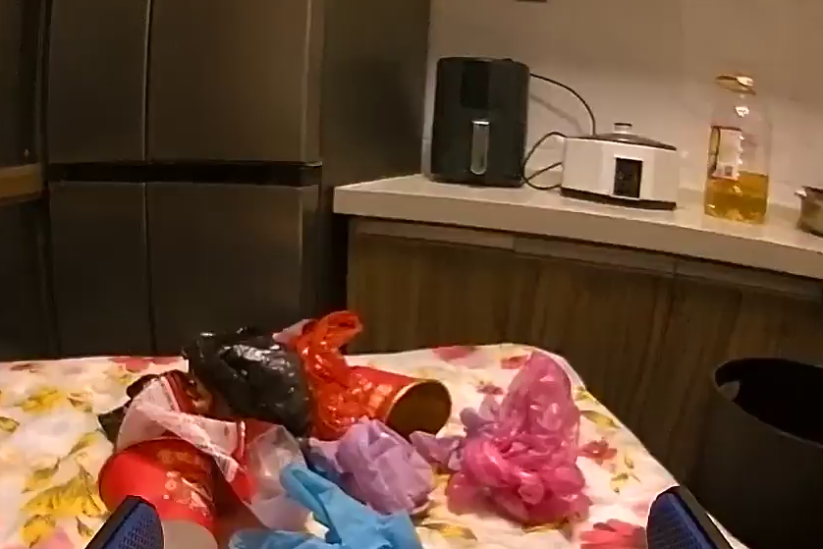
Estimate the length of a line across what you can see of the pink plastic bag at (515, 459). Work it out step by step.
Real size ~ 10.8 cm
Endpoints: (448, 499), (579, 422)
Apparent size = sqrt((579 - 448)**2 + (499 - 422)**2) = 152 px
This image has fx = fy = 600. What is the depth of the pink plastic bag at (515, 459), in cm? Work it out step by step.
Depth = focal length * real size / apparent size = 600 * 10.8 / 152 = 42.6 cm
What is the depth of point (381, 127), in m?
1.289
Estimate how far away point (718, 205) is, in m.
1.209
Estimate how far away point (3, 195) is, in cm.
113.1
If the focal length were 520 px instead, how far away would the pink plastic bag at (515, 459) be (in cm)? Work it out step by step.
Depth = focal length * real size / apparent size = 520 * 10.8 / 152 = 36.9 cm
